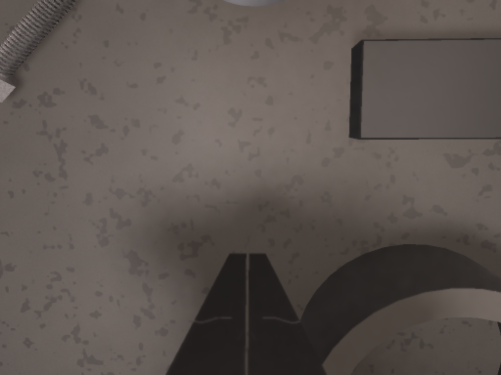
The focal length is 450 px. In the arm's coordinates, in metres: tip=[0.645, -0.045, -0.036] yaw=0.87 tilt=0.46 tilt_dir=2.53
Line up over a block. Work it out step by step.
Block: at (426, 89)
Where the gripper would land: (253, 222)
Error right in the image ≈ 0.058 m
Error up in the image ≈ 0.052 m
Image right, in the arm's axes = (cos(yaw), sin(yaw)) = (cos(0.87), sin(0.87)) = (0.645, 0.764)
Image up, in the arm's axes = (-sin(yaw), cos(yaw)) = (-0.764, 0.645)
Move = error right · image right + error up · image up = 0.058 · (0.645, 0.764) + 0.052 · (-0.764, 0.645) = (-0.002, 0.078) m
New position = tip + move = (0.645, -0.045) + (-0.002, 0.078) = (0.643, 0.033) m
Distance to move = √((-0.002)² + 0.078²) = 0.078 m
Already lined up (within 0.02 m)? 0.078 ≥ 0.02, so no
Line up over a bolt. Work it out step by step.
Bolt: at (27, 39)
Where the gripper would land: (253, 222)
Error right in the image ≈ -0.082 m
Error up in the image ≈ 0.069 m
Image right, in the arm's axes = (cos(yaw), sin(yaw)) = (cos(0.87), sin(0.87)) = (0.645, 0.764)
Image up, in the arm's axes = (-sin(yaw), cos(yaw)) = (-0.764, 0.645)
Move = error right · image right + error up · image up = -0.082 · (0.645, 0.764) + 0.069 · (-0.764, 0.645) = (-0.106, -0.018) m
New position = tip + move = (0.645, -0.045) + (-0.106, -0.018) = (0.539, -0.063) m
Distance to move = √((-0.106)² + (-0.018)²) = 0.108 m
Already lined up (within 0.02 m)? 0.108 ≥ 0.02, so no
